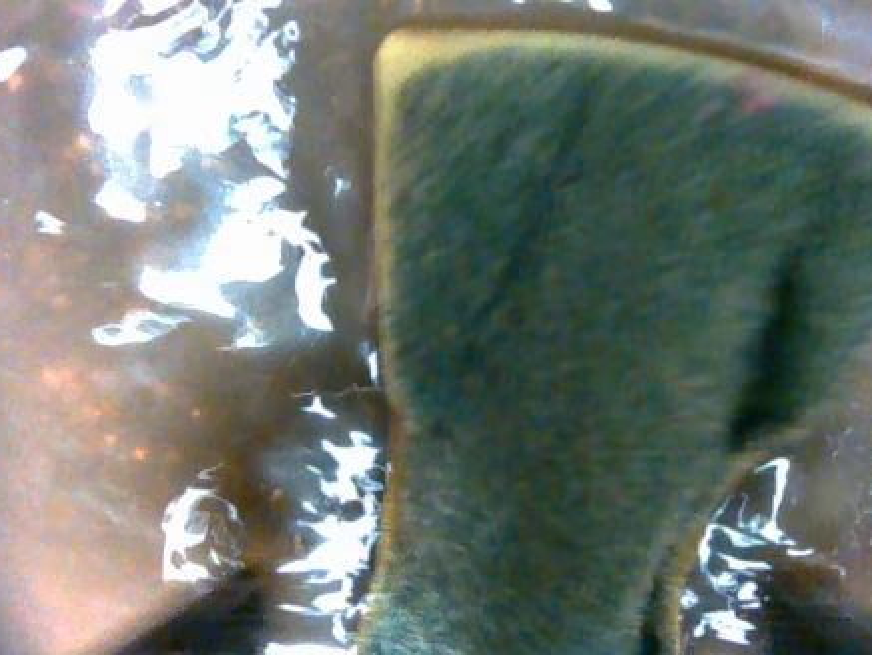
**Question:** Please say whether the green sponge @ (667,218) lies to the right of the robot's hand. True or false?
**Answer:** true

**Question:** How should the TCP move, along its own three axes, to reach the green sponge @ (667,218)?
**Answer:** 19 mm to the right, 54 mm up, 7 mm forward

